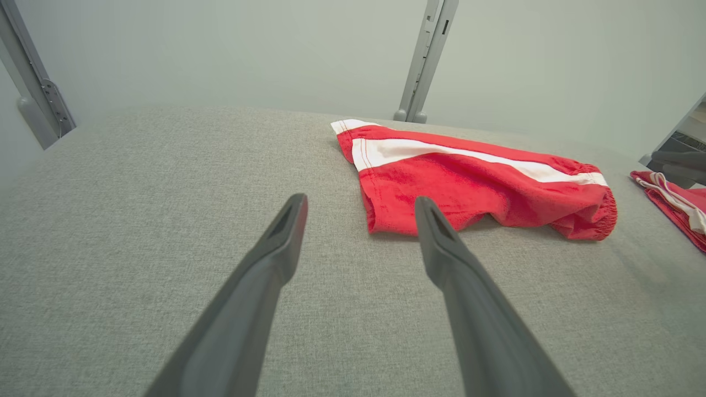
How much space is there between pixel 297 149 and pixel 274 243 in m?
0.282

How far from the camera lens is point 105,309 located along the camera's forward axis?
179 mm

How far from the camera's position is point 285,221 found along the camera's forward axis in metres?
0.091

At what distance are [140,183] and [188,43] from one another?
581 millimetres

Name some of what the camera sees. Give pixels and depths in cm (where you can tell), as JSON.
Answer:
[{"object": "grey metal post", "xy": [424, 60], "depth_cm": 76.3}, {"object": "cloth", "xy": [678, 204]}]

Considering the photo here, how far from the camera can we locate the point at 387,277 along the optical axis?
231 mm

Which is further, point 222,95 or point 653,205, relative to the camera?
point 222,95

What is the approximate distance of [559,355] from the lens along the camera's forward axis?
208 mm

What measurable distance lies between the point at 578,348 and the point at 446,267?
24.0 centimetres

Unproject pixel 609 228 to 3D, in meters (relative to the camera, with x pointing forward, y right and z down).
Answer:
(0.286, 0.282, 0.044)

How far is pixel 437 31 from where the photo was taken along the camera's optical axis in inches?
28.18

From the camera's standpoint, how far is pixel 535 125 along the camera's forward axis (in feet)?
3.041

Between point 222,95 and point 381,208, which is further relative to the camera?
point 222,95

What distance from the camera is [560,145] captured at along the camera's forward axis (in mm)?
530

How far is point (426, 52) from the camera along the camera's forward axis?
2.457 ft

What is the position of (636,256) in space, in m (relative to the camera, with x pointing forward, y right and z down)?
(0.301, 0.335, 0.081)

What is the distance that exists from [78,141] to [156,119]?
0.306 ft

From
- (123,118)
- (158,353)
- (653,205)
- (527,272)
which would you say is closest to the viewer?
(158,353)
